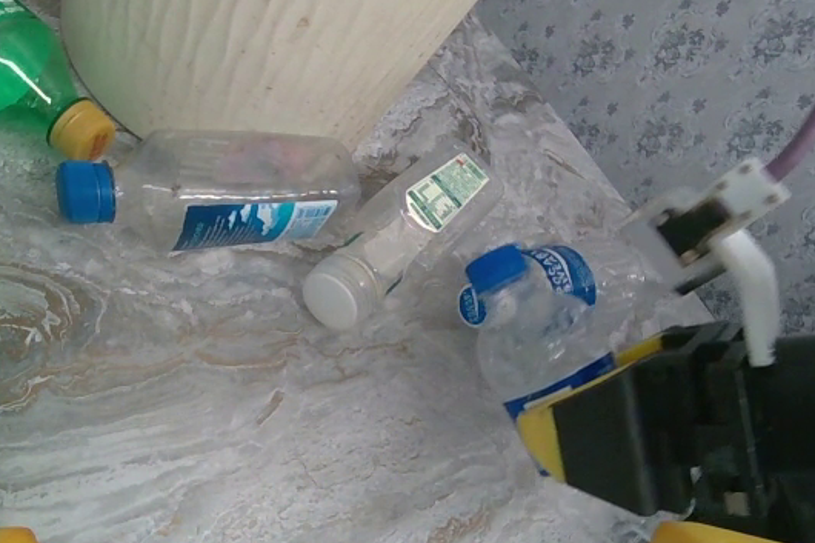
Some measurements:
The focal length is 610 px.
Tell me if the yellow cap at (83, 131) is wider than 0.5 inches. Reply YES or NO.
Answer:
YES
What's the range from the camera to the yellow cap at (83, 131)? (Unit: inches)
Answer:
11.9
